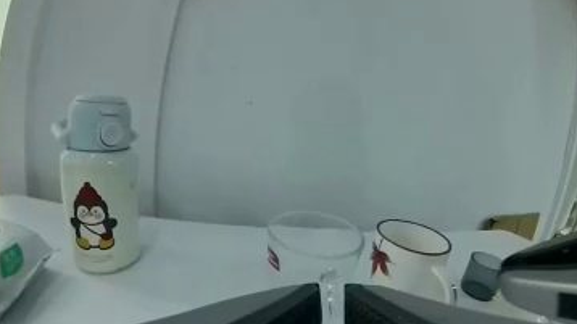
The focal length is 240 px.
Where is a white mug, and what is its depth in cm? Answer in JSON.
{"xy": [408, 250], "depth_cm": 19.7}
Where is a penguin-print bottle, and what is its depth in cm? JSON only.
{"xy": [97, 162], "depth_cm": 17.8}
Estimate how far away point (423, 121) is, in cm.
60.5
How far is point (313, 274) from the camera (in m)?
0.162
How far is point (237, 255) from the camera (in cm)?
30.2
